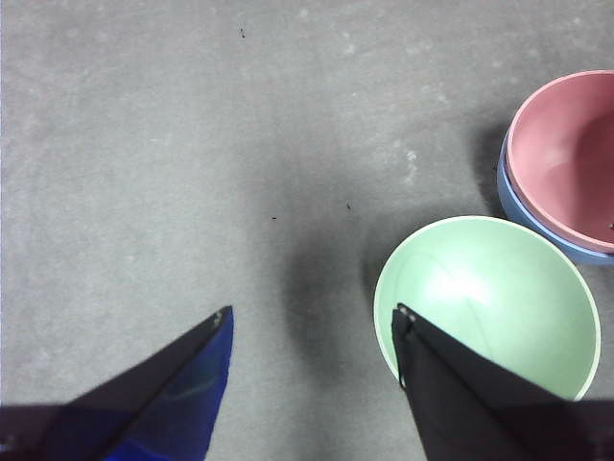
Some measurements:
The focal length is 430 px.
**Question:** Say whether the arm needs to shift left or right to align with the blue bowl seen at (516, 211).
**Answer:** right

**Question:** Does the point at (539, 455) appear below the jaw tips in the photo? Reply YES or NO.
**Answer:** YES

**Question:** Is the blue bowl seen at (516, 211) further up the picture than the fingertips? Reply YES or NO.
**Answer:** YES

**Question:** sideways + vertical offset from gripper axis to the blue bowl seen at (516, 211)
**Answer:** right: 16.2cm; down: 3.6cm

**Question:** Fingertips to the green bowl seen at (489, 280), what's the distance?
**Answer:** 27.0cm

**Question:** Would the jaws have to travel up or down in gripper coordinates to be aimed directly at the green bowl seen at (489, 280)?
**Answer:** down

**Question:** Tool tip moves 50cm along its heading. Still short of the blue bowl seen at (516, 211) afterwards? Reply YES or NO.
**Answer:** NO

